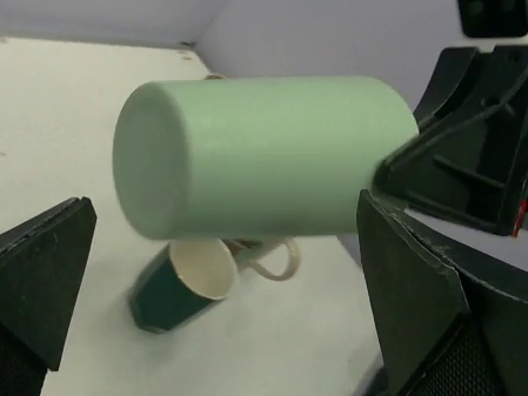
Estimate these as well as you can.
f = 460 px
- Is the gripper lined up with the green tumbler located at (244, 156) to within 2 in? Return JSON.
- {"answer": true}
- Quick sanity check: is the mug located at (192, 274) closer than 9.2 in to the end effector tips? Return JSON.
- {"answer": false}
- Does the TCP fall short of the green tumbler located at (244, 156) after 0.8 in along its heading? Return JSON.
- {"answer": true}
